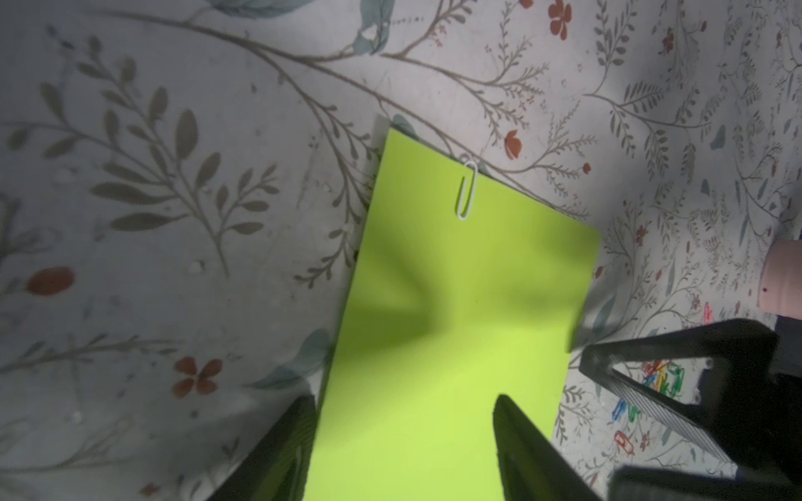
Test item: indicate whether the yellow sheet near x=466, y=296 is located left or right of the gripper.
Right, that's it.
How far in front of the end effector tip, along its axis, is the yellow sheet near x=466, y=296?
1.6 inches forward.
